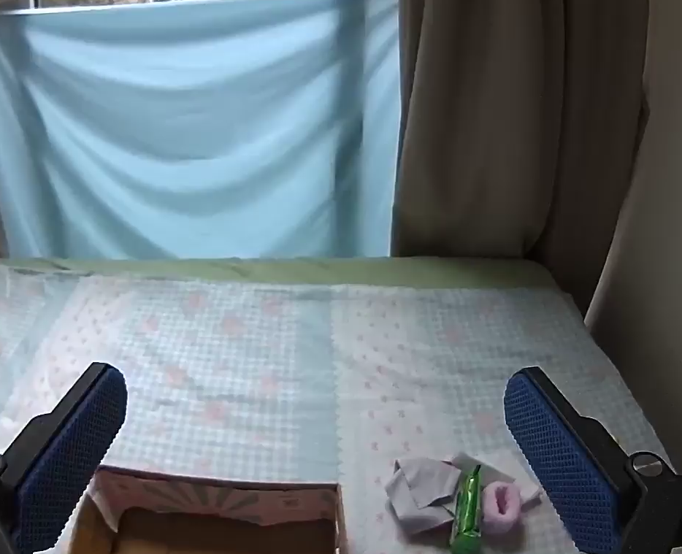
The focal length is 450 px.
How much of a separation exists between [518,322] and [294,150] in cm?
70.1

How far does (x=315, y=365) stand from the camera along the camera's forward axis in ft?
2.595

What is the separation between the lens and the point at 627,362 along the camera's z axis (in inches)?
36.37

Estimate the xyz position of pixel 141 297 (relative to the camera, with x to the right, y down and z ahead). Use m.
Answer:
(-0.437, 0.050, 0.922)

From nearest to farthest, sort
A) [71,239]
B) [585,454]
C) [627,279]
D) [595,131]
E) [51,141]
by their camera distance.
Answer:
[585,454] < [595,131] < [627,279] < [51,141] < [71,239]

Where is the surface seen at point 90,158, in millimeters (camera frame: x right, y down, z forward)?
(-709, -326, 1105)

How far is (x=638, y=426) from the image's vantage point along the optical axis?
625 millimetres

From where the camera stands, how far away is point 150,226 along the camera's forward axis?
1241 mm

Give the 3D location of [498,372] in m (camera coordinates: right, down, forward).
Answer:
(0.286, 0.176, 0.771)

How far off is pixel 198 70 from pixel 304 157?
0.362 m

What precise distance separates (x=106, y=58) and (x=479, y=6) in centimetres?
91.9

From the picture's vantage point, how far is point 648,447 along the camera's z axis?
0.587 metres

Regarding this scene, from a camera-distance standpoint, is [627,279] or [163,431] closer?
[163,431]

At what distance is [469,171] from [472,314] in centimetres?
31.6

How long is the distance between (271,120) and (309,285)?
44.8 cm

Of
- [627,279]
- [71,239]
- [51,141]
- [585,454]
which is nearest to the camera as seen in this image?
[585,454]

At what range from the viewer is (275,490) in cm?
50.0

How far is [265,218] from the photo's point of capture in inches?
49.31

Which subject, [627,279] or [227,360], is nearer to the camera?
[227,360]

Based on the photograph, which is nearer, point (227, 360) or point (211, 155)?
point (227, 360)

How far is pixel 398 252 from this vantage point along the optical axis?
1137 millimetres

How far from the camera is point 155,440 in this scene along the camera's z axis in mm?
640

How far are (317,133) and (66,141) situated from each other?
728 mm
